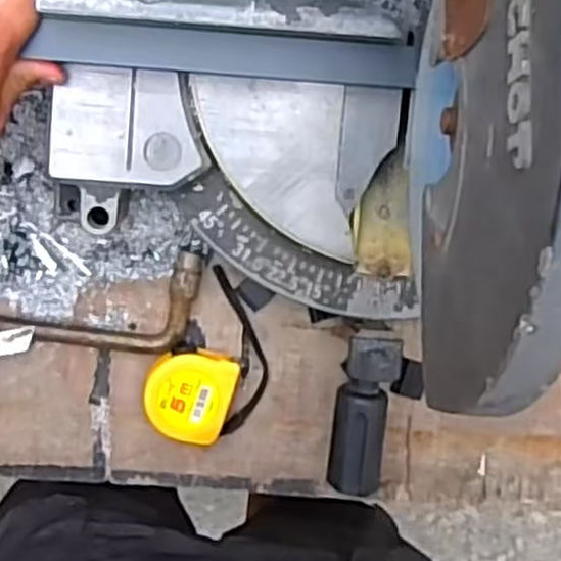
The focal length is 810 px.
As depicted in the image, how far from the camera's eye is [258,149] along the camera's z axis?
0.544 meters

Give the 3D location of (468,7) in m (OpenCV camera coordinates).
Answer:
(0.082, -0.120, 0.350)

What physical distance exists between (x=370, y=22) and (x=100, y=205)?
0.221 metres

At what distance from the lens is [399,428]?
0.669 meters

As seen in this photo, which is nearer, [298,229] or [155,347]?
[298,229]

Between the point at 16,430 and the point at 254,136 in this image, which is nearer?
the point at 254,136

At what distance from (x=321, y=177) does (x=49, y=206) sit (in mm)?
220

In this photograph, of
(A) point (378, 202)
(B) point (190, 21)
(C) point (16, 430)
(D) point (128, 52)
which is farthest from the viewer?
(C) point (16, 430)

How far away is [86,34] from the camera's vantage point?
1.688 ft

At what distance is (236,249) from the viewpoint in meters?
0.582

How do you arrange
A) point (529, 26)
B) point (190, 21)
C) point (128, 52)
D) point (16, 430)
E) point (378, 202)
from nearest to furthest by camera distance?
point (529, 26)
point (190, 21)
point (128, 52)
point (378, 202)
point (16, 430)

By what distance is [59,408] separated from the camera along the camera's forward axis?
64.7cm

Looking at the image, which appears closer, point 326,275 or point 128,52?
point 128,52

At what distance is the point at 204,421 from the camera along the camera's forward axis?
62.7 cm

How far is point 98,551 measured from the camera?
25.86 inches

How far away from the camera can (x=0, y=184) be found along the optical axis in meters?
0.610

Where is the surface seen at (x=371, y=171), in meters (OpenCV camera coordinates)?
(0.062, -0.076, 0.555)

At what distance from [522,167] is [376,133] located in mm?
264

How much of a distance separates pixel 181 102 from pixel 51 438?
295 mm

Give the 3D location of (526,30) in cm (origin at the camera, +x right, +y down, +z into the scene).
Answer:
(8.9, -9.1, 29.3)

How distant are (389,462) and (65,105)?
0.377 meters

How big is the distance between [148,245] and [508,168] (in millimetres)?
375

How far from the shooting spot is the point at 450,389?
0.373 m
